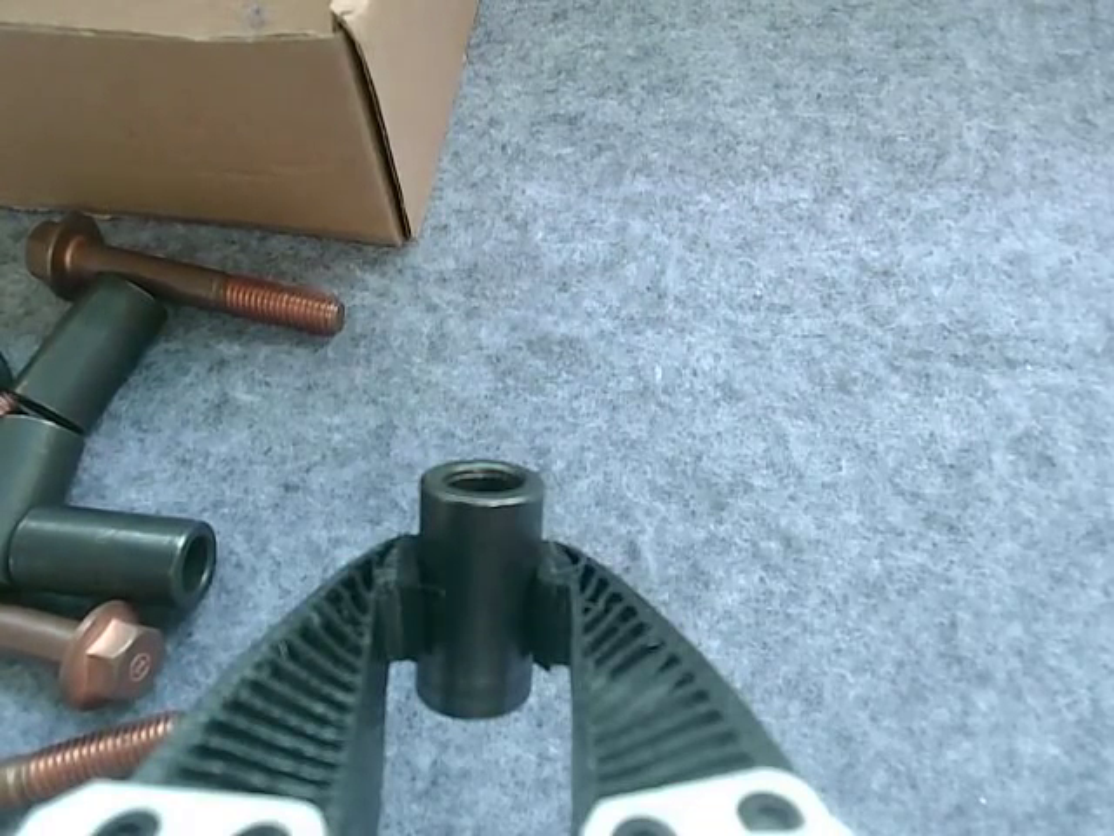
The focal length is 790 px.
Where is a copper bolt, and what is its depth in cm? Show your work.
Location: (107, 653)
Edges: (81, 621), (83, 708)
Span in pixels = sqrt((83 - 81)^2 + (708 - 621)^2) = 87 px
Real span ≈ 1.5 cm
Depth = focal length * real span / span in pixels = 790 * 1.5 / 87 = 13.6 cm
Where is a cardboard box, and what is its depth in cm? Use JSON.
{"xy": [281, 114], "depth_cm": 15.5}
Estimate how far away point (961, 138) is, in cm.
20.3
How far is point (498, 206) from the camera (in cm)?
19.6
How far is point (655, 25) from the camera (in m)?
0.22
